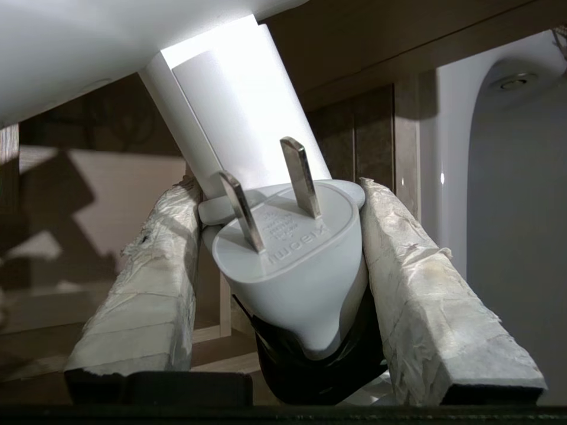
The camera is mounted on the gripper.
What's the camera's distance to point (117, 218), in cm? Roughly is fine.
61 cm
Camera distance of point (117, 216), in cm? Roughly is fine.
61 cm
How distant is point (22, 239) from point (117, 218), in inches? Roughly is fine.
6 in
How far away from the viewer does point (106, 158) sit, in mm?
601 mm
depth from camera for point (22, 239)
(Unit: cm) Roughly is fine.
51 cm
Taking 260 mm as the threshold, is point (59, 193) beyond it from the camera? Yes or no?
yes
